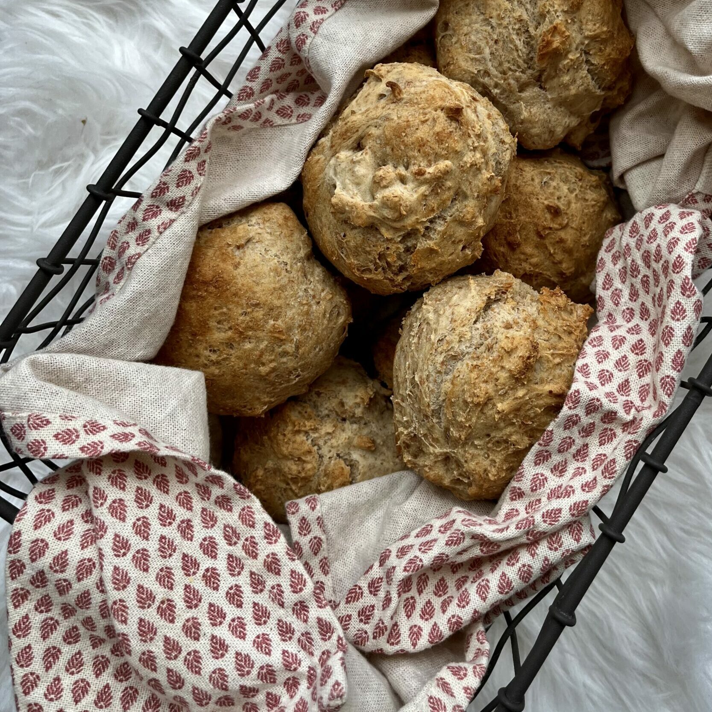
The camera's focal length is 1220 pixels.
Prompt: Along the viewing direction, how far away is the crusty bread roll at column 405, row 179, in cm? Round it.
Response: 45 cm

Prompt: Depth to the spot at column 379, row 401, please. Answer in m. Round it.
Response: 0.52 m

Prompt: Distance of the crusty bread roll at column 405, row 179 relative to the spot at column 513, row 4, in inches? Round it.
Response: 4 in

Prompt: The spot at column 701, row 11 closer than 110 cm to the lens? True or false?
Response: True

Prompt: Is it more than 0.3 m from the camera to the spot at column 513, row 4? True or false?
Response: True

